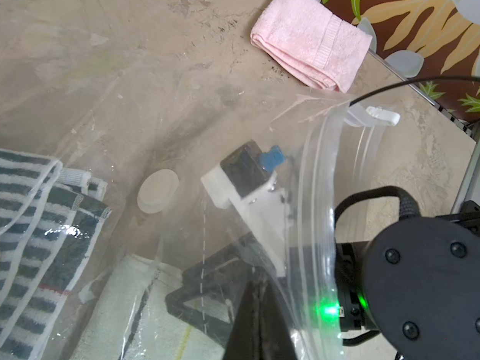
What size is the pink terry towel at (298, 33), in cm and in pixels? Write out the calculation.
True span ≈ 19.1 cm
Edges: (263, 10), (356, 72)
Span in the image = √((356 - 263)² + (72 - 10)²) = 112 px
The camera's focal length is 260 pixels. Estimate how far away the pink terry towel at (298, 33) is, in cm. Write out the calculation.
Distance = focal length × true span / span in the image = 260 × 19.1 / 112 = 44.3 cm
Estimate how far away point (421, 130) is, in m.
0.472
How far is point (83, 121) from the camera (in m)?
0.337
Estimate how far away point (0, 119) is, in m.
0.315
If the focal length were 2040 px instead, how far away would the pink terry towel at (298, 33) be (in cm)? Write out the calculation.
Distance = focal length × true span / span in the image = 2040 × 19.1 / 112 = 347.9 cm
